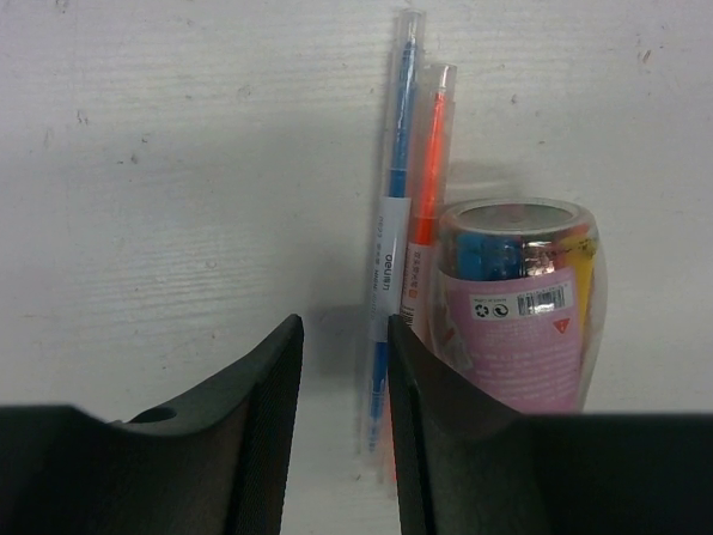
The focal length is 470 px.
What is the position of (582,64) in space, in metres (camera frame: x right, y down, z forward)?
(0.070, -0.063, 0.143)

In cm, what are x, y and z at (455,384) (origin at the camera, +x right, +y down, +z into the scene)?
(1.9, 2.3, 9.1)

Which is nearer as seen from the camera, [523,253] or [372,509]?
[523,253]

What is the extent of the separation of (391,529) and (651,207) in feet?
0.514

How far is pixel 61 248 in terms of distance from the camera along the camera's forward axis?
15.0 cm

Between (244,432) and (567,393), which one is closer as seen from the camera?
(244,432)

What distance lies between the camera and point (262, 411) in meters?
0.086

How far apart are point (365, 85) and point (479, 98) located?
0.117 feet

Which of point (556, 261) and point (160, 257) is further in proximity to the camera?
point (160, 257)

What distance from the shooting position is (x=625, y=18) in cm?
14.0

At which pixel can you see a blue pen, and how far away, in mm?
(392, 207), 147 mm

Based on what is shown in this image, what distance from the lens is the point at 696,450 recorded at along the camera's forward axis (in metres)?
0.032

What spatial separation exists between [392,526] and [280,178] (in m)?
0.144

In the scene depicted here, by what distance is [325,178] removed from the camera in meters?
0.148

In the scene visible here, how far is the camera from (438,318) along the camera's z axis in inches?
5.29

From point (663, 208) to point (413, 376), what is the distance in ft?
0.396

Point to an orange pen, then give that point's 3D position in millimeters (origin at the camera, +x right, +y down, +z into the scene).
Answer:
(428, 182), at (23, -27, 146)

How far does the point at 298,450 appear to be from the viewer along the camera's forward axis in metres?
0.175

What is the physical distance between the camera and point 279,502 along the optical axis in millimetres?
102
